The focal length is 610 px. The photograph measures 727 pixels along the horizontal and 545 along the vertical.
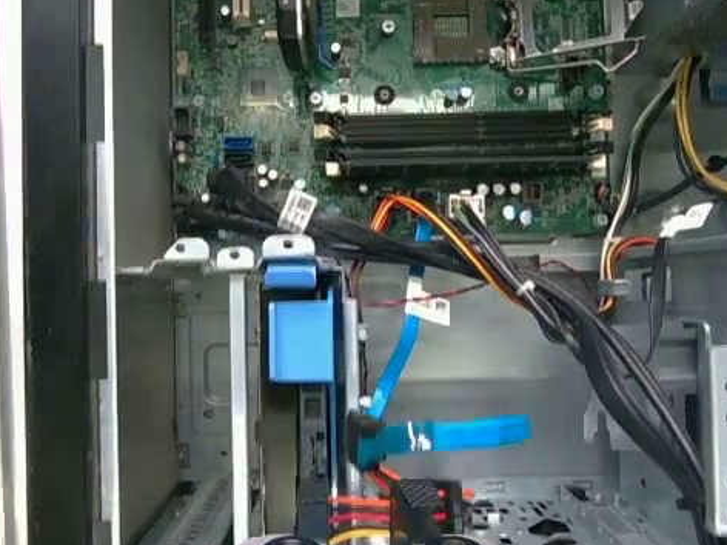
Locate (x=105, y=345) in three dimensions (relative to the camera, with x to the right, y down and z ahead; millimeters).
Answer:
(-82, 23, 189)

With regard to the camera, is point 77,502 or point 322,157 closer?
point 77,502

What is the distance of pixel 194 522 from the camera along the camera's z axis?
0.271 m

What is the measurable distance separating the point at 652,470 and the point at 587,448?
4.8cm

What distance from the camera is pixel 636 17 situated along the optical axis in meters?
0.323

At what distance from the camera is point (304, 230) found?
27.6cm

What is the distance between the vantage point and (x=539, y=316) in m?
0.288

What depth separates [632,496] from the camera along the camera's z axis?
33.6 cm

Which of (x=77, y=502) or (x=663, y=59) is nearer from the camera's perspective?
(x=77, y=502)

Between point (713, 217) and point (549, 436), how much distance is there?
0.159 meters

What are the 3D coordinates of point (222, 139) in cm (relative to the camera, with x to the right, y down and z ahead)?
(-7.9, -7.4, 33.6)

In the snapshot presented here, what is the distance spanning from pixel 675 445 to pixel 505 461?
0.445 feet

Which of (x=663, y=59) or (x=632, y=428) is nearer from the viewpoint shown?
(x=632, y=428)

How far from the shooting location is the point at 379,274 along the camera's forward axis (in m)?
0.357

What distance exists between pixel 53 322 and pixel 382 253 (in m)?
0.150

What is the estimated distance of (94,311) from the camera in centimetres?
18.7

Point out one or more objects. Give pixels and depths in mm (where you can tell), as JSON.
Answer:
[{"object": "disk", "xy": [301, 342], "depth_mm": 200}, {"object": "loose blue cable", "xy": [465, 434]}]

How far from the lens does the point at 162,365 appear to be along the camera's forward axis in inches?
12.57
